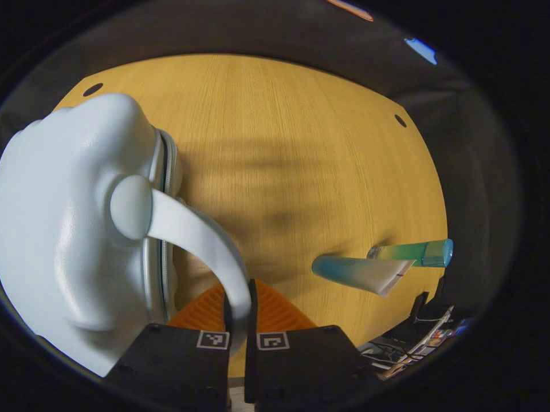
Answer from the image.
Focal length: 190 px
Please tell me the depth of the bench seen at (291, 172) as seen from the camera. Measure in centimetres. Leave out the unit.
22.4
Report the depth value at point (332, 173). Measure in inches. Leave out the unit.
9.6
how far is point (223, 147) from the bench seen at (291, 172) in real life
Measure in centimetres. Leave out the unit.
9.1
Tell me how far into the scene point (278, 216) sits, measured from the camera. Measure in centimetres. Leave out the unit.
20.7
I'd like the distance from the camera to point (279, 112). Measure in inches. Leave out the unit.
9.6
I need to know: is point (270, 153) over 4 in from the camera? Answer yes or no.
Yes.
